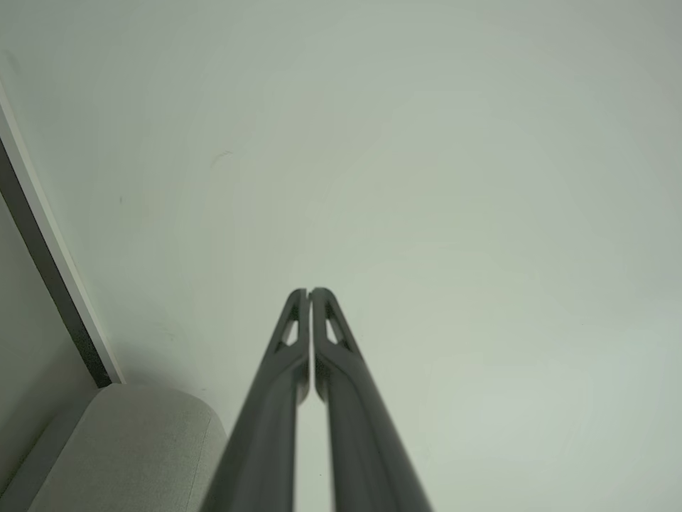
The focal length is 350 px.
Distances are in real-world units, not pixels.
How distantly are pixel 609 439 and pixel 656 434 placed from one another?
0.135 meters

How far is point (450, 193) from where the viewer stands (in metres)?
0.576

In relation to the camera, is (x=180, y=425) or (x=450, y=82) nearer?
(x=450, y=82)

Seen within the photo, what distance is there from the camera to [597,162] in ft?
1.851

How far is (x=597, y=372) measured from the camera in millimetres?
821

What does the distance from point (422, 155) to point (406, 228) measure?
4.83 inches

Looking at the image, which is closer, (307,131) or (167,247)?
(307,131)

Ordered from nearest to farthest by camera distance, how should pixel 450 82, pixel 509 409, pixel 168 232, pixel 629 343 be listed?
pixel 450 82 → pixel 168 232 → pixel 629 343 → pixel 509 409

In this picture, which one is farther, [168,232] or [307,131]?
[168,232]

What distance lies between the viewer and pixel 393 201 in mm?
575

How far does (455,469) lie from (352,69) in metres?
1.098

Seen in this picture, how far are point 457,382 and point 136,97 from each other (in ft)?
2.764

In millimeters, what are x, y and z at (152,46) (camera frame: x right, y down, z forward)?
(-247, -277, 432)

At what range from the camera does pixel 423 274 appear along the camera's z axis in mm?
657

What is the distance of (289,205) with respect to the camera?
56.4cm

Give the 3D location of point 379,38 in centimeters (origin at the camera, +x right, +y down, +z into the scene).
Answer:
(4.8, -27.9, 45.6)

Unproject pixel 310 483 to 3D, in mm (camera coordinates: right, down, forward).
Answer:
(-89, 689, 1007)

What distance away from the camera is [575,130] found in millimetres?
536

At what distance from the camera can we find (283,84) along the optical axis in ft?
1.548

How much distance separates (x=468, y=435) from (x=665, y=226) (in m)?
0.651

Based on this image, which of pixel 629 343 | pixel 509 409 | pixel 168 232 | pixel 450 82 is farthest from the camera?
pixel 509 409

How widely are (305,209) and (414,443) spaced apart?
74.4 centimetres

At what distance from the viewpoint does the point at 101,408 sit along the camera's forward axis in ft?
1.863
